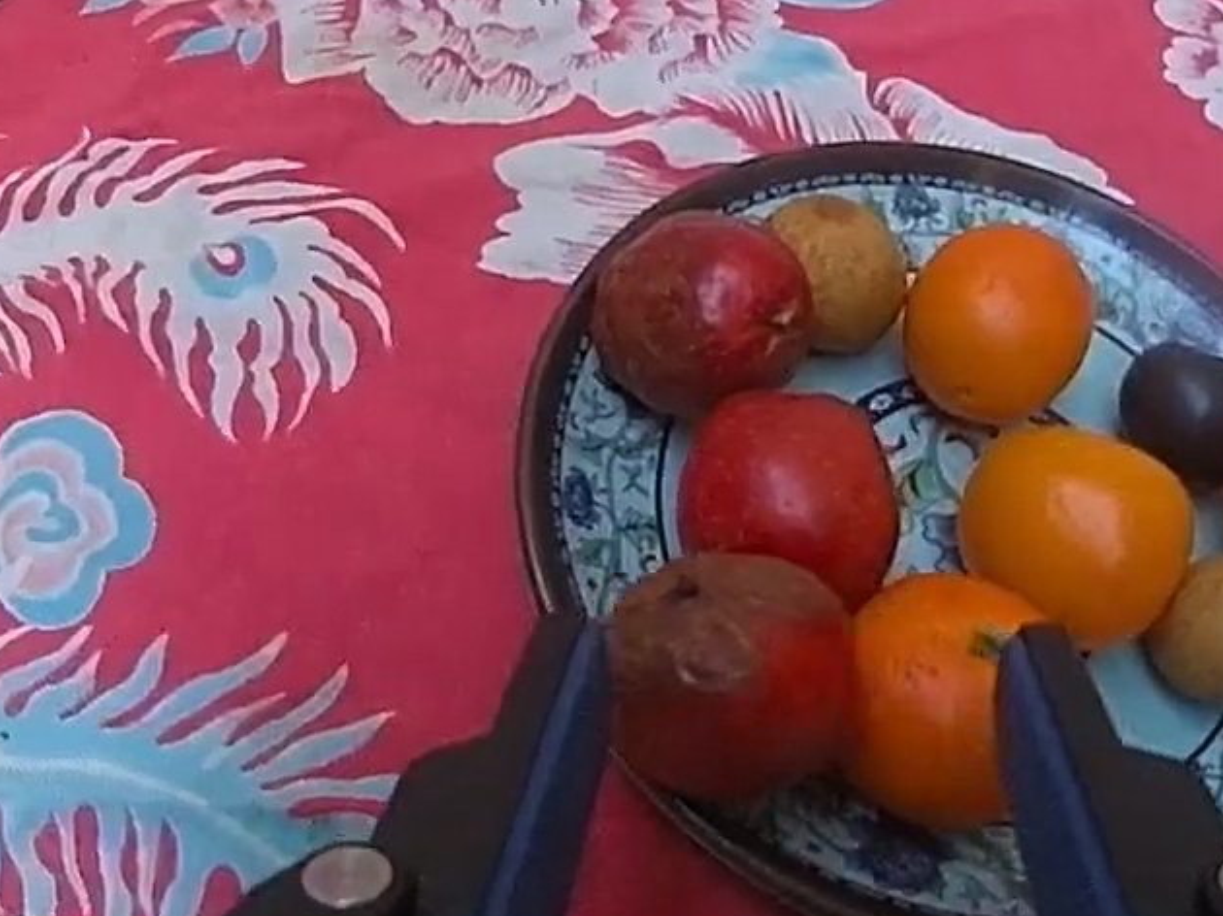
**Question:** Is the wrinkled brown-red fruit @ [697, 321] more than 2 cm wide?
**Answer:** Yes

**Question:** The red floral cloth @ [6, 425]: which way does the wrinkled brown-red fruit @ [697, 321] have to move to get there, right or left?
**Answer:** left

